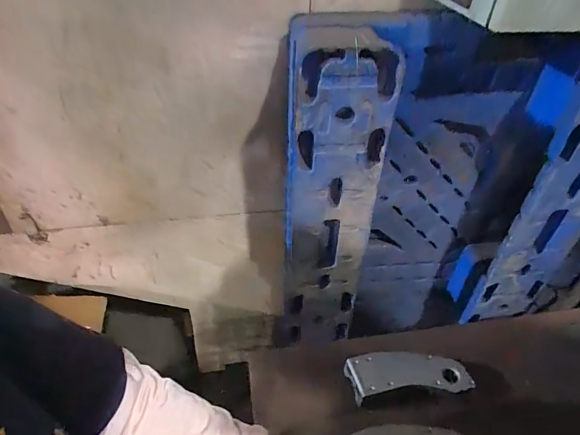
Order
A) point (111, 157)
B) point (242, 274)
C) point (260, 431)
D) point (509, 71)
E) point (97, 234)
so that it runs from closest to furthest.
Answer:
point (260, 431) < point (509, 71) < point (111, 157) < point (97, 234) < point (242, 274)

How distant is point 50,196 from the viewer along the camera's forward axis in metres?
0.770

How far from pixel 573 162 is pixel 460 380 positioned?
1.310 ft

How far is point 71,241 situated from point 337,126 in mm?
618

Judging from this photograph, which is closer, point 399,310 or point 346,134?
point 346,134

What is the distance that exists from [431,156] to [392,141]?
0.334 ft

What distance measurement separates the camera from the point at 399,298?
1.058 metres

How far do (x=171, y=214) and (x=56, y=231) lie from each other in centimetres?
23.2

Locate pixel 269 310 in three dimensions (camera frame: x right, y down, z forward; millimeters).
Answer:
(-58, 260, 1117)

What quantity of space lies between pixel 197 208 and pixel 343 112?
421 mm

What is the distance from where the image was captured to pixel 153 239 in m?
0.885

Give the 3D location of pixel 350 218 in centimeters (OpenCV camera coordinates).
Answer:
(10.5, 0.1, 69.5)

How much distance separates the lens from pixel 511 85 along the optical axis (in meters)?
0.677

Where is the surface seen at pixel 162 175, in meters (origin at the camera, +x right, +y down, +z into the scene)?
(-0.254, -0.085, 0.799)

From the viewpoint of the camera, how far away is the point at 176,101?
69.2cm

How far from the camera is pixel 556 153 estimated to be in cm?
64.9

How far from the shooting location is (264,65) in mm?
688

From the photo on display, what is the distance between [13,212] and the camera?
30.72 inches

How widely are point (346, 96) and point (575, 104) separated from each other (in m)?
0.346

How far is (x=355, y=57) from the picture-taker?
52.3 cm

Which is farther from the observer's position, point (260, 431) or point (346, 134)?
point (346, 134)

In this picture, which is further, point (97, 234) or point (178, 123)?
point (97, 234)

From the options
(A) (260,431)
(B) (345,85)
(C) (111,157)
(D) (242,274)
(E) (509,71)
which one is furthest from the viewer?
(D) (242,274)
